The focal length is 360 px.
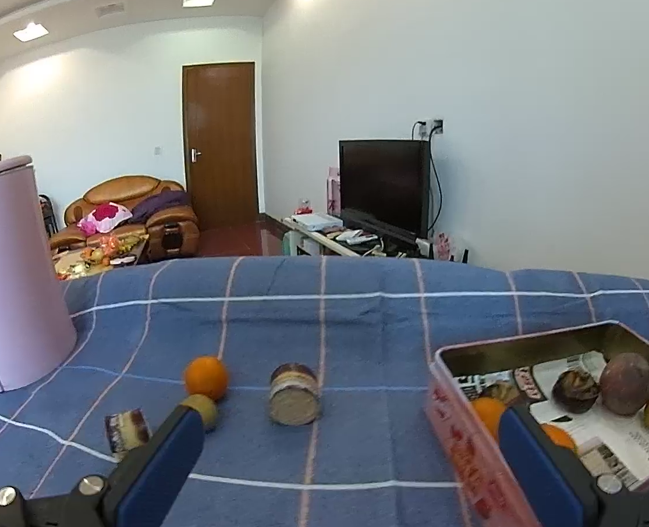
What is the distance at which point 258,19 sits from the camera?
3.761 metres

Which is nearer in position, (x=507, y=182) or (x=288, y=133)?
(x=507, y=182)

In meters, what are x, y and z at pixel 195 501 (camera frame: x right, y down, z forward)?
(-0.076, 0.131, 0.159)

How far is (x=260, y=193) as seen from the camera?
4417 mm

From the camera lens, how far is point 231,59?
3.803 meters

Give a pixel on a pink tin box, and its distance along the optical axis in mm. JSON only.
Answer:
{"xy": [477, 468], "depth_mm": 150}

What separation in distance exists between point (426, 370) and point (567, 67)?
1.238m

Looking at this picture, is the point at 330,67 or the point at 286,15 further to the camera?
the point at 286,15

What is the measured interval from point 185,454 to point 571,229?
128.5 cm

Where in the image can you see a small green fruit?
(203, 408)

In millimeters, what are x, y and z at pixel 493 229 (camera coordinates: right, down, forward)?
(682, -153, 1336)

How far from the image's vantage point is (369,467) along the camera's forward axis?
7.22 inches

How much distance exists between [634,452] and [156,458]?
0.281 m

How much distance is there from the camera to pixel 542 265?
1137 mm

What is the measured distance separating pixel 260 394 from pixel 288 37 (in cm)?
372.1

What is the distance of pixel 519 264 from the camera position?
1.234m

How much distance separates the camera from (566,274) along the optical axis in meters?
0.316

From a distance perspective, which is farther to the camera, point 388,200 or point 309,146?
point 309,146

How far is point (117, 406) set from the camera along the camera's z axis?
232 mm
